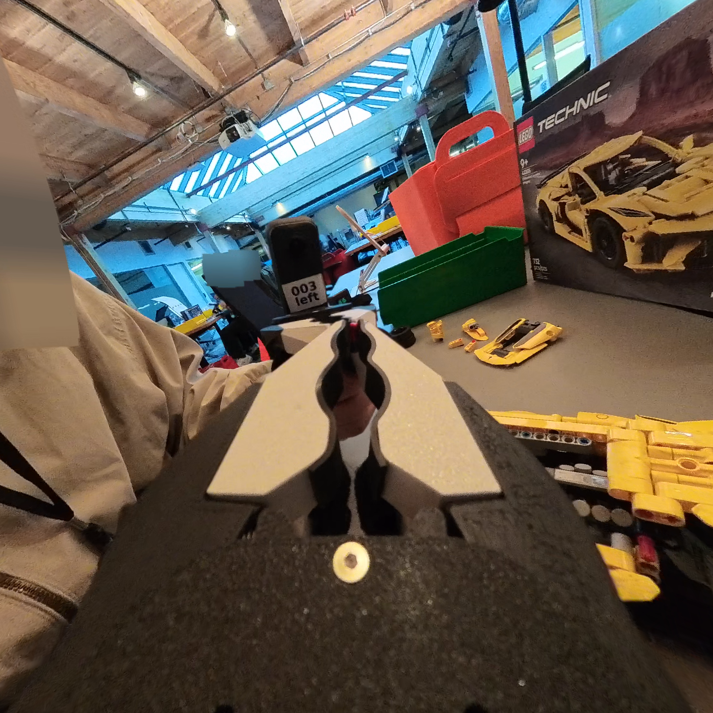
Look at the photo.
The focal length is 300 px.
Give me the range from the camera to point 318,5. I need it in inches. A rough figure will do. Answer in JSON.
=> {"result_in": 146}
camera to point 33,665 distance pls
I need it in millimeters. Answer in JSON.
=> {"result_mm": 219}
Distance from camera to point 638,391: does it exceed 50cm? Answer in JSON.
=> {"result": false}
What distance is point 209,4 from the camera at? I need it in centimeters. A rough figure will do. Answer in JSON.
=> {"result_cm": 307}
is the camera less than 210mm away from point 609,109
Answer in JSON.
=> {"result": false}
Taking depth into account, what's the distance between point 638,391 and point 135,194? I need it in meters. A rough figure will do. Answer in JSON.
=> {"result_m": 6.35}
